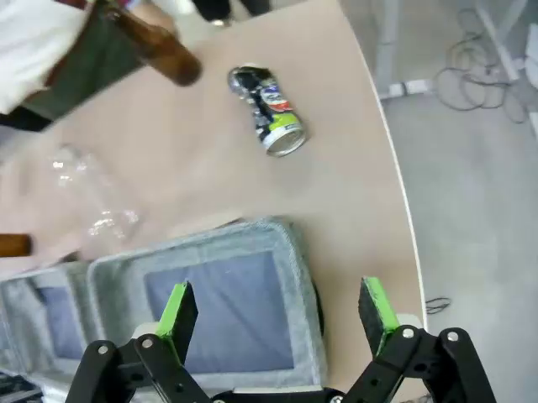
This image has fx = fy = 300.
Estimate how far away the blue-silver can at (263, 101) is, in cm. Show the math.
Physical size ≈ 12.9 cm
Edge pixels: (242, 66), (293, 151)
Size in the image = √((293 - 242)² + (151 - 66)²) = 99 px
Distance from the camera = focal length × physical size / size in the image = 300 × 12.9 / 99 = 39.1 cm
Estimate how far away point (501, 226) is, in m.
0.992
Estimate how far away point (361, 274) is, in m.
0.355
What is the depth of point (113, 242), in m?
0.463
